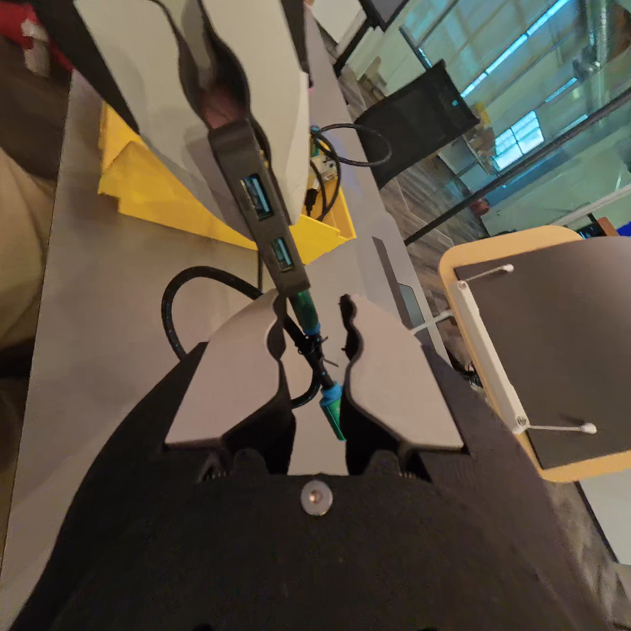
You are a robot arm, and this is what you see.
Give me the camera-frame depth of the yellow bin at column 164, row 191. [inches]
about 10.4 in
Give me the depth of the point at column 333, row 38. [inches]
about 160.8 in
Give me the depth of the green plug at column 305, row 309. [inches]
about 4.8 in
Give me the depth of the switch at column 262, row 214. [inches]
about 3.5 in
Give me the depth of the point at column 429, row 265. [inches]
about 120.8 in
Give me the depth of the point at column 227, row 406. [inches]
about 2.8 in
